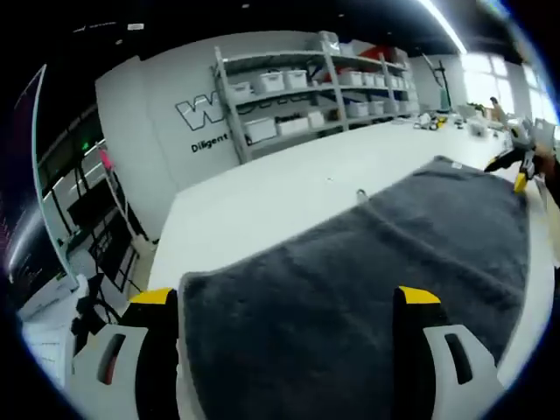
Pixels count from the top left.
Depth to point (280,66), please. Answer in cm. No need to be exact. Estimated at 221 cm.
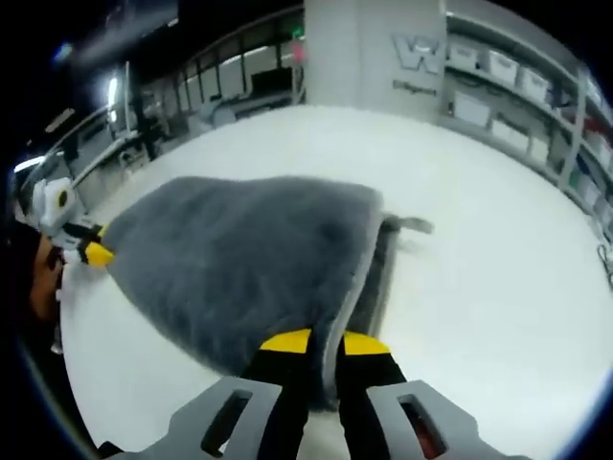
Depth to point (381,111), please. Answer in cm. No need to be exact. Estimated at 212 cm.
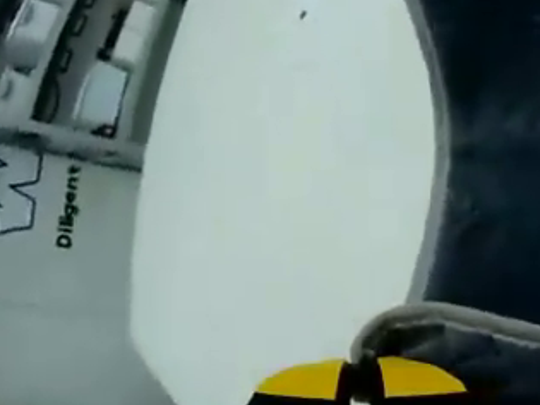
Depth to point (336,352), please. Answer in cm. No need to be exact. Estimated at 23 cm.
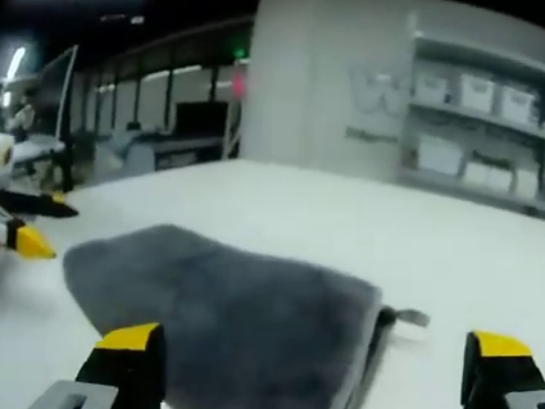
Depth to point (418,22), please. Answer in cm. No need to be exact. Estimated at 204 cm.
